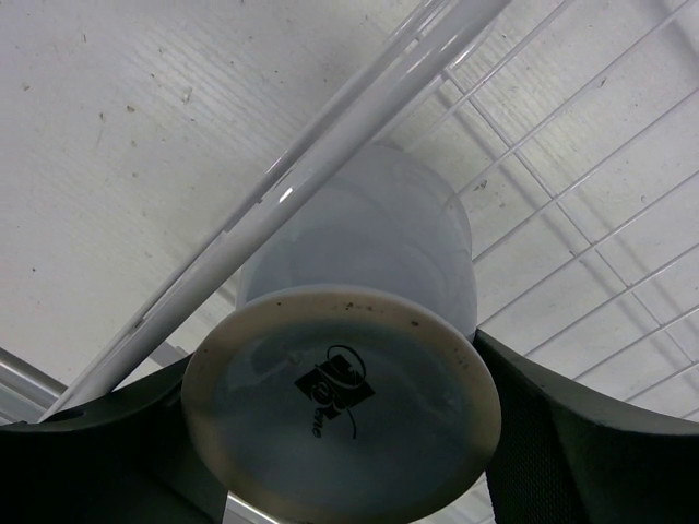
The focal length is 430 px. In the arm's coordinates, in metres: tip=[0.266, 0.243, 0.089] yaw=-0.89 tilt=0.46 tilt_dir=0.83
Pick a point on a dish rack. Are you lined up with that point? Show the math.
Dish rack: at (564, 144)
Spot straight below the gripper: (354, 320)
Error right in the picture ~ 0.090 m
Error up in the picture ~ 0.049 m
Picture right, in the arm's axes = (cos(yaw), sin(yaw)) = (cos(-0.89), sin(-0.89)) = (0.629, -0.777)
Picture up, in the arm's axes = (-sin(yaw), cos(yaw)) = (0.777, 0.629)
Move = error right * picture right + error up * picture up = 0.090 * (0.629, -0.777) + 0.049 * (0.777, 0.629) = (0.095, -0.039) m
New position = tip + move = (0.266, 0.243) + (0.095, -0.039) = (0.361, 0.204) m
Distance to move = sqrt(0.095**2 + (-0.039)**2) = 0.103 m
Lined up (within 0.02 m)? 0.103 >= 0.02, so no
